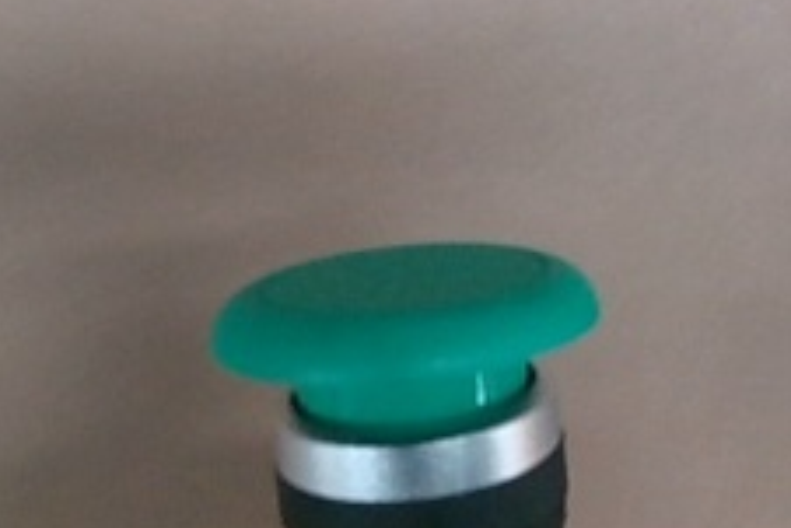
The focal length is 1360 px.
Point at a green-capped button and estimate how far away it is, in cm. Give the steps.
Location: (397, 344)
Endpoints: (219, 357), (585, 331)
Span in the image = sqrt((585 - 219)^2 + (357 - 331)^2) = 367 px
Real span ≈ 3.6 cm
Distance from the camera = focal length * real span / span in the image = 1360 * 3.6 / 367 = 13.3 cm
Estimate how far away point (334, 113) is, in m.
0.25
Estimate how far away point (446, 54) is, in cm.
24.7
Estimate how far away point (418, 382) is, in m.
0.13
